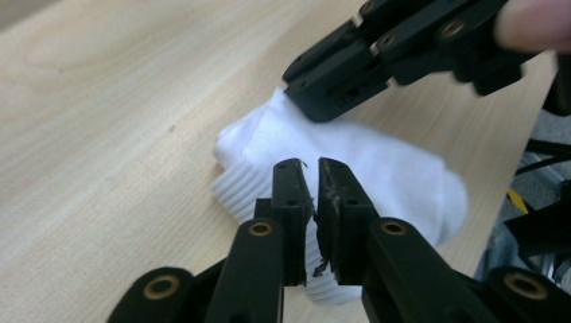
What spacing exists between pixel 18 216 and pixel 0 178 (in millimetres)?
19

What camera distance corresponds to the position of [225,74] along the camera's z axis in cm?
17.2

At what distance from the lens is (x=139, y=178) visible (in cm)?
14.2

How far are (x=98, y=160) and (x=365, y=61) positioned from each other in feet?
0.423

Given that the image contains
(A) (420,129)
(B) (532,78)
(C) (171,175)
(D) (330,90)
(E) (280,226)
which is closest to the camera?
(E) (280,226)

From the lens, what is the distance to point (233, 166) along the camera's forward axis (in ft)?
0.406

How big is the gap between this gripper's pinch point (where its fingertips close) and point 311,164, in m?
0.006

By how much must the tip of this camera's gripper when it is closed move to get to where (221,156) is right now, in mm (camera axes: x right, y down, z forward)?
(-39, -10, 20)

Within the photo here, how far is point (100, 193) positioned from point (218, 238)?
59mm

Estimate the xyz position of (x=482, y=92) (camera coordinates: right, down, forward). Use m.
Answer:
(0.081, -0.029, 0.119)

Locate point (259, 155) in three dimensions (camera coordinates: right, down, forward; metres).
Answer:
(-0.011, -0.003, 0.124)

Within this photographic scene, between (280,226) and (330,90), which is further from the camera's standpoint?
(330,90)

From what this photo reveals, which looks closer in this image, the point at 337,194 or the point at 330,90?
the point at 337,194

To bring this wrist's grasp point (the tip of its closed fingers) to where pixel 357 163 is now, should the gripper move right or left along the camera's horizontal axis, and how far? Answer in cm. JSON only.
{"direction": "right", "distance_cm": 2.2}

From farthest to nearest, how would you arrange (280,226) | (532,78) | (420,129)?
(532,78)
(420,129)
(280,226)

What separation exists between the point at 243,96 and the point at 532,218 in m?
0.434

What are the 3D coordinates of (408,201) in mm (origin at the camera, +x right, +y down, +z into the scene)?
(59, 19, 139)

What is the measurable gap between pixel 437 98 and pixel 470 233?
0.099m

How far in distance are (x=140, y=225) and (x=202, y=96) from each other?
0.075 meters

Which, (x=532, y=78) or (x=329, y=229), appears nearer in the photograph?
(x=329, y=229)

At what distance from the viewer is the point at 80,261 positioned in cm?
12.5

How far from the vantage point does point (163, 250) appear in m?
0.136

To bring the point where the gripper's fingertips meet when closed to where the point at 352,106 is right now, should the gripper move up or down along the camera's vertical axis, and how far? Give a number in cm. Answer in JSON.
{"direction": "up", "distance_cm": 3.1}

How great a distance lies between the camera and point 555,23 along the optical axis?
0.077m

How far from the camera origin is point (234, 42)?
0.181m

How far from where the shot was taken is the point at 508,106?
0.241 metres

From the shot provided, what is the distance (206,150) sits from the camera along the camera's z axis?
0.511 ft
